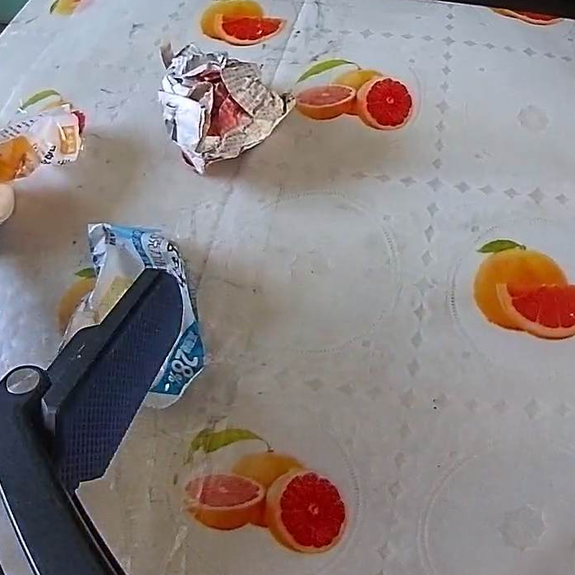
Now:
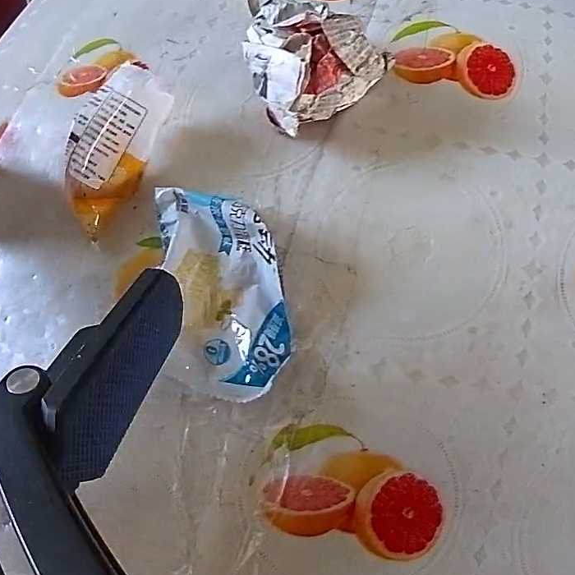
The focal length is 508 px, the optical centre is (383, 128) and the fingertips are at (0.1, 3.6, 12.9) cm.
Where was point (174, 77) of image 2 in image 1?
[107, 124]
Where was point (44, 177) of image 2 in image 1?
out of view
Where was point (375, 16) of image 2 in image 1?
[285, 58]
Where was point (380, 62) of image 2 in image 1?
[278, 103]
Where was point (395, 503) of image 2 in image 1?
[301, 500]
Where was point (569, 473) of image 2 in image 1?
[465, 474]
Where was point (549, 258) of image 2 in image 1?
[439, 274]
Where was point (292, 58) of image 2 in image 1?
[194, 105]
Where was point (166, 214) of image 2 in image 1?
[97, 247]
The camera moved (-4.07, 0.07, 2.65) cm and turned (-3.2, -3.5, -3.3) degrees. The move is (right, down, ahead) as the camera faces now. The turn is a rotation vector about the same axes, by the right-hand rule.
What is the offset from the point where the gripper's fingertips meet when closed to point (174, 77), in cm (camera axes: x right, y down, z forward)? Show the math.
In image 1: (107, 124)
Lens distortion: too large to triangulate
Depth by eye ≈ 30.4 cm
Right of the camera ≈ -13.4 cm
Down from the camera ≈ -3.2 cm
From the fingertips = (right, down, depth) - fingertips = (-13.4, -3.2, 30.4) - (0.1, 3.6, 12.9) = (-13.5, -6.8, 17.5) cm
Is that point where the fingertips would close? no
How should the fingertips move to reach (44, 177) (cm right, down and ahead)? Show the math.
In image 1: out of view, so can't triangulate
Depth by eye ≈ 26.0 cm
Right of the camera ≈ -20.8 cm
Down from the camera ≈ 3.0 cm
From the fingertips = (right, down, depth) - fingertips = (-20.8, 3.0, 26.0) - (0.1, 3.6, 12.9) = (-20.9, -0.6, 13.1) cm
Is that point where the fingertips would close? no
